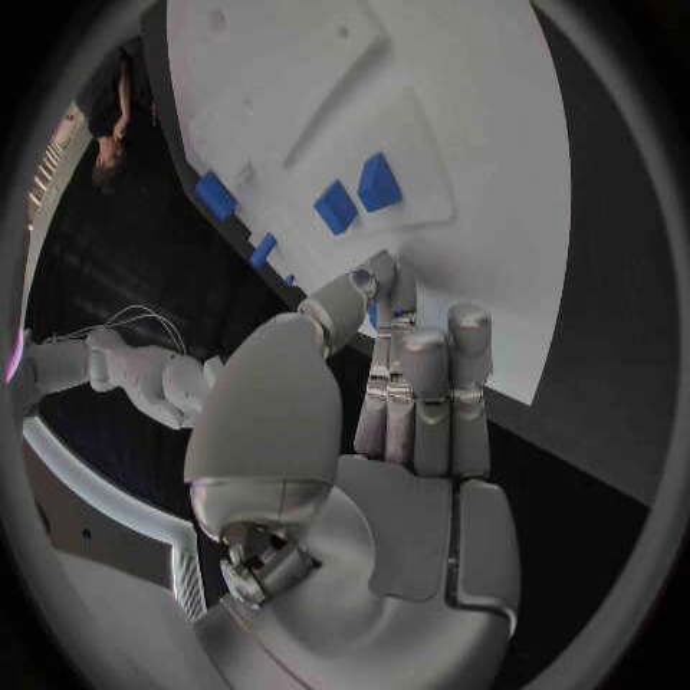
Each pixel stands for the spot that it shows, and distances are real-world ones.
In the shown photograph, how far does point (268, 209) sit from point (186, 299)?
566 millimetres

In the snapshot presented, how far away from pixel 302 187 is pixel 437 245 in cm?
10.3

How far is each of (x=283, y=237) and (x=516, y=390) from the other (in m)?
0.272

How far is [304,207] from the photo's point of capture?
148 millimetres

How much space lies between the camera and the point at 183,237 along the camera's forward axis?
45.7 cm

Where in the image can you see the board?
(476, 145)

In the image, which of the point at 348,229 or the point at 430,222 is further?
the point at 348,229

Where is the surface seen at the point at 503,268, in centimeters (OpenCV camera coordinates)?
(7.9, -3.1, 7.8)

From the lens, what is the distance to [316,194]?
123 mm

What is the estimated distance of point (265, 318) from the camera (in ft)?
2.312

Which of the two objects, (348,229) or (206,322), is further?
(206,322)

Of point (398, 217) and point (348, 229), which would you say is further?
point (348, 229)

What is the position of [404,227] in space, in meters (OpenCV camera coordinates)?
(0.033, -0.055, 0.105)

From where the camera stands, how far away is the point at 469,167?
0.058m

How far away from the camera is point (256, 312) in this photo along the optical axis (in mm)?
677

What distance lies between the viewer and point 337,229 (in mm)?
107

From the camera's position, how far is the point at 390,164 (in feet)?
0.235

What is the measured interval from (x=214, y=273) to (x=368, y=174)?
0.669 metres
